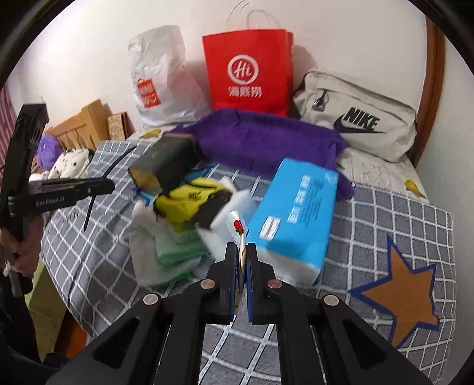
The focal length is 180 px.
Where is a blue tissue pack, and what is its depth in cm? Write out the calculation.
Pixel: (290, 225)
Opposite edges: (254, 213), (330, 229)
Size in the image = sqrt((330 - 254)^2 + (229 - 213)^2) = 78 px
True size: about 8.4 cm
Depth = focal length * true size / size in the image = 180 * 8.4 / 78 = 19.4 cm
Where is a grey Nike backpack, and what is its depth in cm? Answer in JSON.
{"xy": [374, 123], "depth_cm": 32.3}
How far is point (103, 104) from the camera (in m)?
0.710
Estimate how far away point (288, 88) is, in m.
0.415
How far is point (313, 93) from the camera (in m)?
0.386
